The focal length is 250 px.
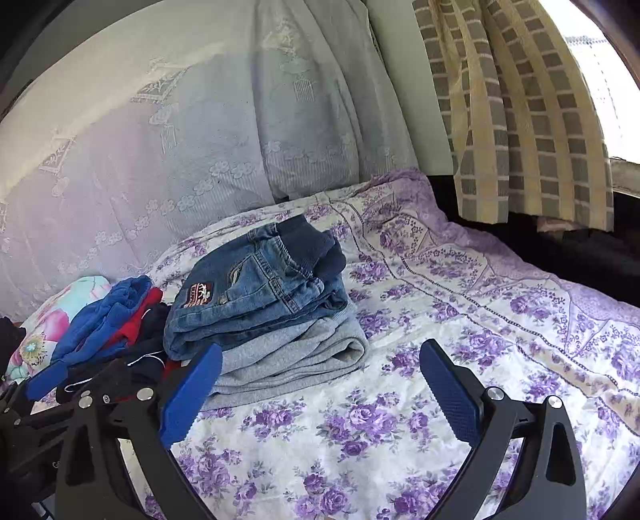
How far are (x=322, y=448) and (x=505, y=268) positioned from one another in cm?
41.3

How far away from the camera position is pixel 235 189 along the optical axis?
566 millimetres

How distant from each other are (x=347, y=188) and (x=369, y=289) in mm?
329

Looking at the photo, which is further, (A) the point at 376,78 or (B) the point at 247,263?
(A) the point at 376,78

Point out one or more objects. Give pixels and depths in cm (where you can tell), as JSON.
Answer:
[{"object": "grey pants", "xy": [288, 356], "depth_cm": 24.8}, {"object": "checked curtain", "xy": [520, 112]}, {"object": "jeans", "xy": [260, 288], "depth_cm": 24.5}]

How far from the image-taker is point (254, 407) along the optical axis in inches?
8.98

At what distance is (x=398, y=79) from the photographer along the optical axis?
0.59 metres

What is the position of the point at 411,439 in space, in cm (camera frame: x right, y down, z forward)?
(7.4, 13.8, 16.0)

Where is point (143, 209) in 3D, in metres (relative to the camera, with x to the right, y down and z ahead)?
(-0.488, -0.174, 0.534)

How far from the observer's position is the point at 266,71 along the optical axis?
494 mm

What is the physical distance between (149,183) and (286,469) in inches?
27.35

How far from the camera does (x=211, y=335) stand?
243mm

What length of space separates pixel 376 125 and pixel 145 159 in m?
0.67

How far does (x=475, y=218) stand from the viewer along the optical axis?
1.192 ft

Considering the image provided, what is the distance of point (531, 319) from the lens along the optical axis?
0.23 m

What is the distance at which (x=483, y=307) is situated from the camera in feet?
0.95

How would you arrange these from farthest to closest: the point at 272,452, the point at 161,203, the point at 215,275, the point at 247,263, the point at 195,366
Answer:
1. the point at 161,203
2. the point at 215,275
3. the point at 247,263
4. the point at 272,452
5. the point at 195,366

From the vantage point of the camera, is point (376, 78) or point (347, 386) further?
point (376, 78)
